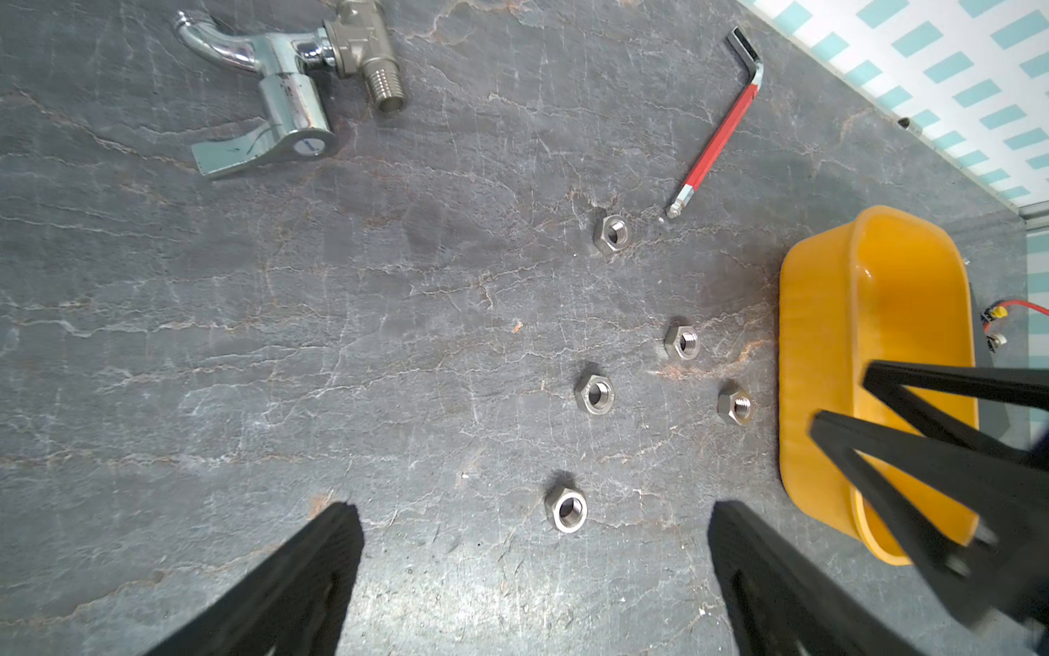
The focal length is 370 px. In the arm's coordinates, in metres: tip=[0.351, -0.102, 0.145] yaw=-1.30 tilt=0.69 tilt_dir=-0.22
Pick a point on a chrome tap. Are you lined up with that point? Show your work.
Chrome tap: at (347, 46)
Going straight down, the gripper lands at: (446, 439)
Gap right in the picture ≈ -0.062 m
Gap up in the picture ≈ 0.199 m
Picture right, in the arm's axes = (cos(yaw), sin(yaw)) = (cos(-1.30), sin(-1.30)) = (0.267, -0.964)
Picture up, in the arm's axes = (-sin(yaw), cos(yaw)) = (0.964, 0.267)
Move = gap right × picture right + gap up × picture up = -0.062 × (0.267, -0.964) + 0.199 × (0.964, 0.267) = (0.175, 0.113) m
Goal = tip + move = (0.351, -0.102) + (0.175, 0.113) = (0.526, 0.011) m
Distance to move = √(0.175² + 0.113²) = 0.208 m
Lined up (within 0.02 m)? 0.208 ≥ 0.02, so no
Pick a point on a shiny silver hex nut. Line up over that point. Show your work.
Shiny silver hex nut: at (566, 502)
Going straight down, the gripper lands at: (446, 439)
Gap right in the picture ≈ 0.077 m
Gap up in the picture ≈ -0.041 m
Picture right, in the arm's axes = (cos(yaw), sin(yaw)) = (cos(-1.30), sin(-1.30)) = (0.267, -0.964)
Picture up, in the arm's axes = (-sin(yaw), cos(yaw)) = (0.964, 0.267)
Move = gap right × picture right + gap up × picture up = 0.077 × (0.267, -0.964) + (-0.041) × (0.964, 0.267) = (-0.019, -0.085) m
Goal = tip + move = (0.351, -0.102) + (-0.019, -0.085) = (0.332, -0.187) m
Distance to move = √((-0.019)² + (-0.085)²) = 0.087 m
Already lined up (within 0.02 m)? 0.087 ≥ 0.02, so no
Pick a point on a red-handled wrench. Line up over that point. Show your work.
Red-handled wrench: at (737, 39)
Going straight down, the gripper lands at: (446, 439)
Gap right in the picture ≈ 0.246 m
Gap up in the picture ≈ 0.313 m
Picture right, in the arm's axes = (cos(yaw), sin(yaw)) = (cos(-1.30), sin(-1.30)) = (0.267, -0.964)
Picture up, in the arm's axes = (-sin(yaw), cos(yaw)) = (0.964, 0.267)
Move = gap right × picture right + gap up × picture up = 0.246 × (0.267, -0.964) + 0.313 × (0.964, 0.267) = (0.367, -0.154) m
Goal = tip + move = (0.351, -0.102) + (0.367, -0.154) = (0.718, -0.256) m
Distance to move = √(0.367² + (-0.154)²) = 0.398 m
Already lined up (within 0.02 m)? 0.398 ≥ 0.02, so no
